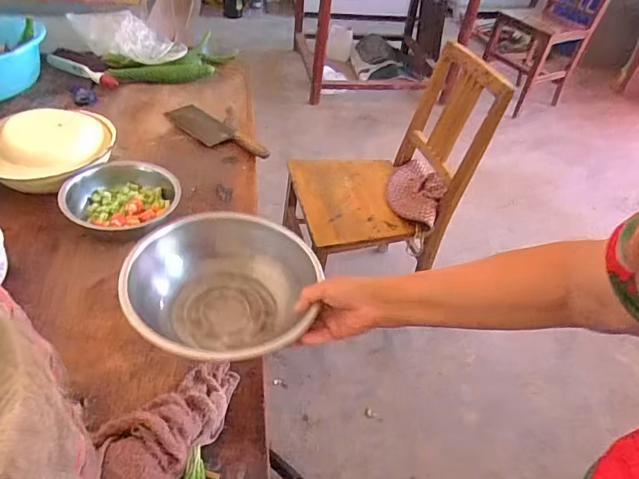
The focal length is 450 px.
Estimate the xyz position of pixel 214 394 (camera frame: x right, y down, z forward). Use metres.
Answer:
(-0.136, 0.200, 0.599)

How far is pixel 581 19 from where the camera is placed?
7.349ft

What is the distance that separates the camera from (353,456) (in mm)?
1183

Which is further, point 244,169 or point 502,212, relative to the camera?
point 502,212

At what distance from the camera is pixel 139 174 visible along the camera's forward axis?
2.889ft

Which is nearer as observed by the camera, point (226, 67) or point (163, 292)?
point (163, 292)

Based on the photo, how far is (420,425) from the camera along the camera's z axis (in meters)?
1.246

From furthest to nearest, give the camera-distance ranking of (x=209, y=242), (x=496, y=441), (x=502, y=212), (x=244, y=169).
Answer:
(x=502, y=212) → (x=496, y=441) → (x=244, y=169) → (x=209, y=242)

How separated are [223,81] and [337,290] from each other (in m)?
1.007

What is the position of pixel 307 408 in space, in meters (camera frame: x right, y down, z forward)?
(-0.034, 0.457, 1.256)

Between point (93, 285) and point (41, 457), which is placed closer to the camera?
point (41, 457)

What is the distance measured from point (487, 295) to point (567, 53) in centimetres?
252.7

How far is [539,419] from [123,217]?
3.940 ft

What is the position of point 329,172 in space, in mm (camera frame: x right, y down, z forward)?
(31, -212, 1399)

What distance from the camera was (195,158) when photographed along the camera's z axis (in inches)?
40.19

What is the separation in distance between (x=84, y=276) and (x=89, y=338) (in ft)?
0.467

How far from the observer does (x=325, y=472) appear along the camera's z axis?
1150 mm

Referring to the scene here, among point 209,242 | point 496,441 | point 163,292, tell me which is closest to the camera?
point 163,292

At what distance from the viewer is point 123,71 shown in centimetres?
125.2

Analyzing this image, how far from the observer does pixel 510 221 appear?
194.4cm

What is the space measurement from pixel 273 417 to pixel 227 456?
690mm

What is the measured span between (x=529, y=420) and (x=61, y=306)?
1204 millimetres

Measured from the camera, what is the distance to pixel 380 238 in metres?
1.199
